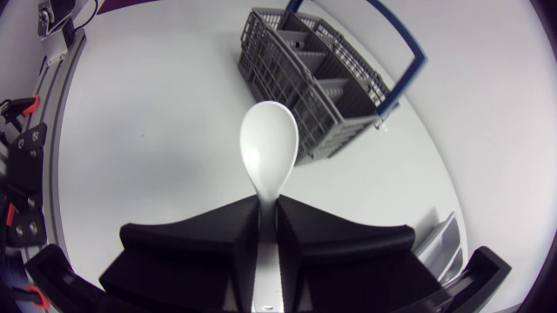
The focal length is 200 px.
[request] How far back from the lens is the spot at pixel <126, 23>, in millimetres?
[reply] Its depth is about 312 millimetres.
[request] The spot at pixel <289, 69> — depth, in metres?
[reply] Depth: 0.22 metres.
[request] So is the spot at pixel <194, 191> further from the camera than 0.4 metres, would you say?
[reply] No
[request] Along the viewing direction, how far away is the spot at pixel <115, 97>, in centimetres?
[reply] 23 centimetres from the camera.
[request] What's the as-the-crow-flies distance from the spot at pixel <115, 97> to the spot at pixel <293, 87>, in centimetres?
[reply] About 27 centimetres, straight-line.
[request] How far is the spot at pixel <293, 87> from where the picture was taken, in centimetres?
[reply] Somewhere near 22 centimetres.
